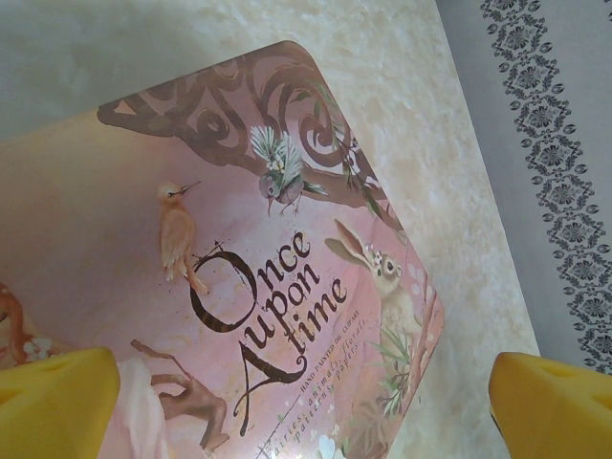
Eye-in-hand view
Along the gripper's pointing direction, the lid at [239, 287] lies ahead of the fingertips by 4.1 centimetres.
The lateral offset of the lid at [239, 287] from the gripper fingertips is 2.2 centimetres left.
